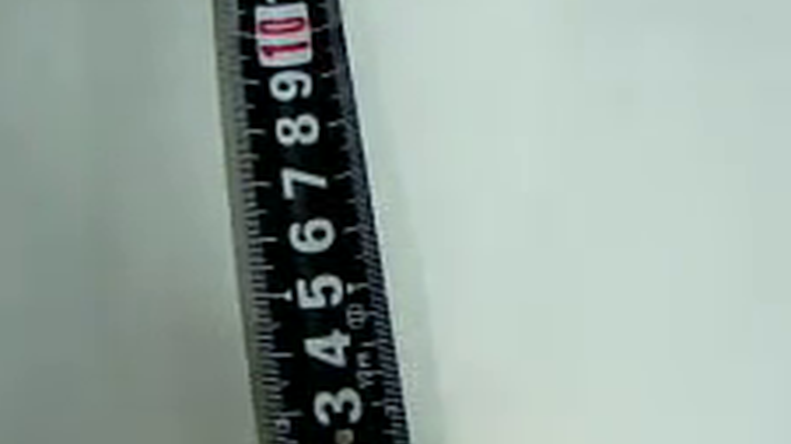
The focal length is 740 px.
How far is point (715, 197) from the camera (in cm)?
13.9
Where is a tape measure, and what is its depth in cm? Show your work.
Location: (309, 267)
Opposite edges: (235, 224), (370, 204)
Apparent size = √((370 - 235)² + (224 - 204)²) = 136 px
Real size ≈ 2.4 cm
Distance from the camera = focal length · real size / apparent size = 740 · 2.4 / 136 = 13.1 cm
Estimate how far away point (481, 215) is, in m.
0.140
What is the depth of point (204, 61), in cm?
15.2
